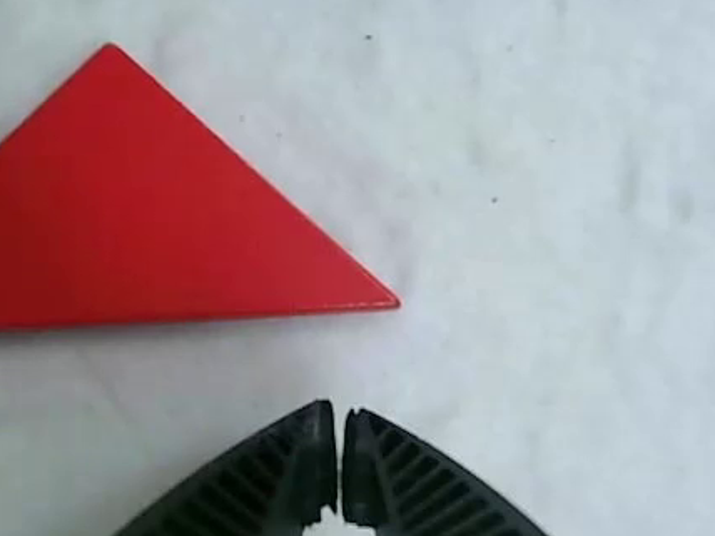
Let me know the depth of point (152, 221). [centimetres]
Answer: ~13.0 cm
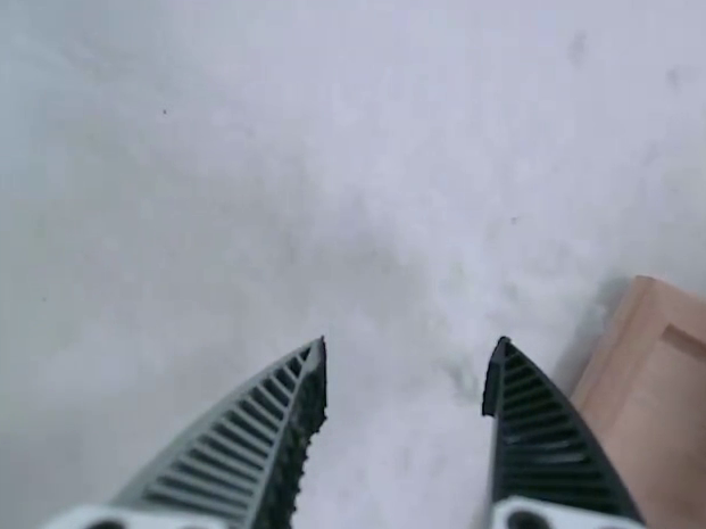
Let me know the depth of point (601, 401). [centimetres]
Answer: ~13.9 cm
